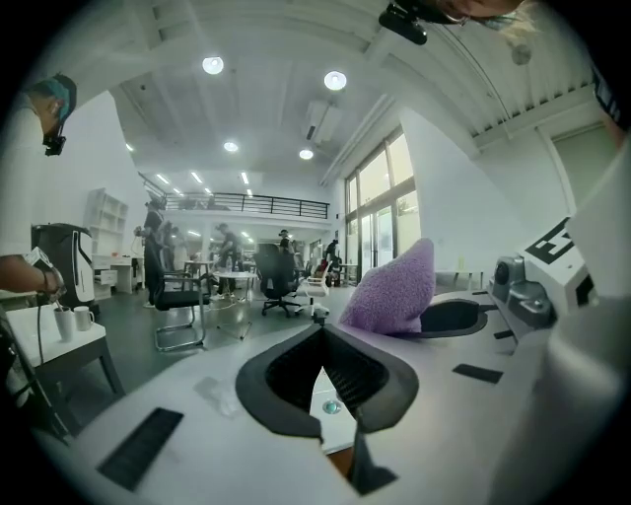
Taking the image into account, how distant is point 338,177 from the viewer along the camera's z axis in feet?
18.701

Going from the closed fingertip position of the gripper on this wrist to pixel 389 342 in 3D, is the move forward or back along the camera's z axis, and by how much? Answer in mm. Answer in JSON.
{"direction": "back", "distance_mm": 38}

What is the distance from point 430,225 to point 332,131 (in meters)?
3.948

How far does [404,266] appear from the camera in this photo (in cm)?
8.8

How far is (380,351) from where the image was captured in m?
0.064

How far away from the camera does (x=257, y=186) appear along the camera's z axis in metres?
5.510

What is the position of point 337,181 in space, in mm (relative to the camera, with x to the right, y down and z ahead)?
(775, -2873, 5743)

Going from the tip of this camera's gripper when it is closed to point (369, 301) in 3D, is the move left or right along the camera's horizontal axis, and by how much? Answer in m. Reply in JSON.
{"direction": "right", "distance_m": 0.025}

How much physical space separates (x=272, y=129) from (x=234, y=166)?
2261mm

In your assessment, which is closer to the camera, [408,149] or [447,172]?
[447,172]

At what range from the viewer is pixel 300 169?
18.389 ft

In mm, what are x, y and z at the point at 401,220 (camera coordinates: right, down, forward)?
(2009, -767, 3300)

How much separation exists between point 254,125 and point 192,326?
5278mm

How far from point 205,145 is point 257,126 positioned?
6.914 feet

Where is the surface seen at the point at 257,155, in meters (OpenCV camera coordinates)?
(-2.262, -3.600, 4.746)

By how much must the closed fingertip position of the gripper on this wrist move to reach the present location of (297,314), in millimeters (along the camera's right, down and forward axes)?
(-331, 882, 2022)

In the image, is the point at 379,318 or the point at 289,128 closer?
the point at 379,318

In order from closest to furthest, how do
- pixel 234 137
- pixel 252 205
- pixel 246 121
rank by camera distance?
1. pixel 246 121
2. pixel 234 137
3. pixel 252 205

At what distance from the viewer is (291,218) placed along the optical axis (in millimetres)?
5759

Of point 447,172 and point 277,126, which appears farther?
point 277,126

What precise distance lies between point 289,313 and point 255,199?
16.311 feet

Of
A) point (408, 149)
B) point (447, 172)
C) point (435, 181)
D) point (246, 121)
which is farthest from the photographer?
point (246, 121)

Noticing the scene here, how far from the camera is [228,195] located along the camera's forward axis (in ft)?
17.048

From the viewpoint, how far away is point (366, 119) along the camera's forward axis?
3152 millimetres

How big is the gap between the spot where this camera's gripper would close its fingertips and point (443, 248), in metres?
2.735

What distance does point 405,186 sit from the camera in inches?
119.73

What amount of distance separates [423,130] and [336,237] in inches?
169.54
